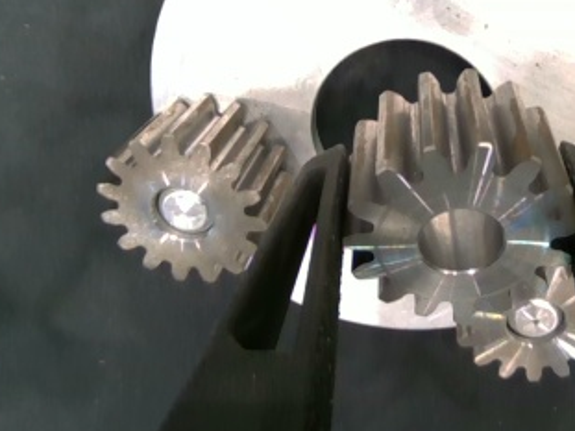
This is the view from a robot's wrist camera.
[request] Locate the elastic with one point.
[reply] I'd need a view that shows the elastic, and this one doesn't.
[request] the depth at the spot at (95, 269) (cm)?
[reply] The spot at (95, 269) sits 21.5 centimeters from the camera.
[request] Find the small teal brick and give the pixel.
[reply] I don't see the small teal brick anywhere in the frame.
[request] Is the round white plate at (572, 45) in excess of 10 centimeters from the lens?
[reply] yes
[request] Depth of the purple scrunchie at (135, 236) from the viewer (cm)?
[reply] There isn't a purple scrunchie in this view.
